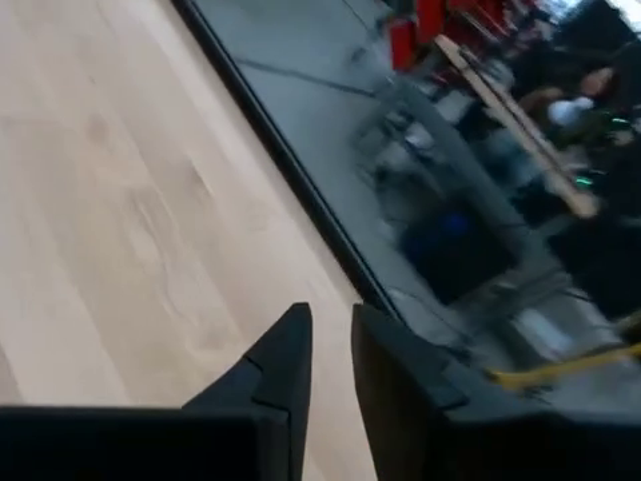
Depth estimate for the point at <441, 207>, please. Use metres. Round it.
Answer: about 2.4m
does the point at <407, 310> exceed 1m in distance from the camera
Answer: yep
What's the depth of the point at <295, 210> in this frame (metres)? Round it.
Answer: about 0.4m
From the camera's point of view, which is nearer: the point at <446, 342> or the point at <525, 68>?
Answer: the point at <446, 342>
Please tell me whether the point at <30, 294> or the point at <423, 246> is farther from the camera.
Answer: the point at <423, 246>
